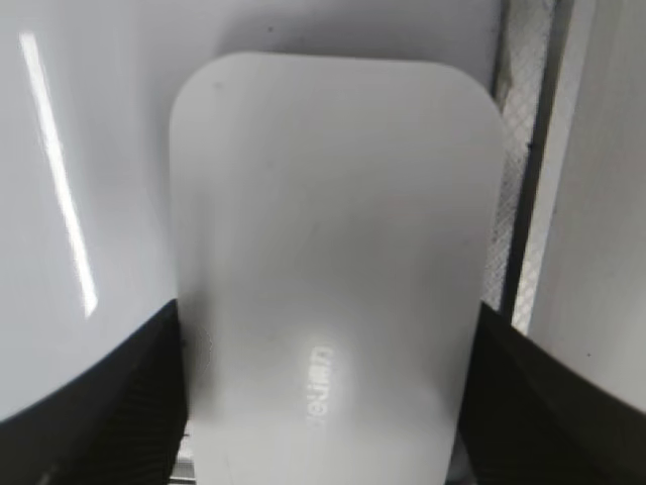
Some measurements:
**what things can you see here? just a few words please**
a pale rounded object, dark gripper fingers, a glossy light surface

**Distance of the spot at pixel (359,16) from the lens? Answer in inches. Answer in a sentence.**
Looking through the camera, the spot at pixel (359,16) is about 4 inches away.

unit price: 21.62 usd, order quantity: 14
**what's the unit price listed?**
the unit price is 21.62 usd.

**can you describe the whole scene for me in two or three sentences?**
a smooth, pale grey object with rounded corners and some small lettering fills the middle of the view, with dark gripper fingers on either side of it. behind it is a glossy light surface with a bright streak of reflected light on the left. a textured strip and a dark gap run down the right side.

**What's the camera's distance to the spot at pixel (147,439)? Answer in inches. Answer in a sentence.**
The depth of the spot at pixel (147,439) is 3 inches.

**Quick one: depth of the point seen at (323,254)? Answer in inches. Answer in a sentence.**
The range from the camera to the point seen at (323,254) is 4 inches.

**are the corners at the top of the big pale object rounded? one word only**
yes

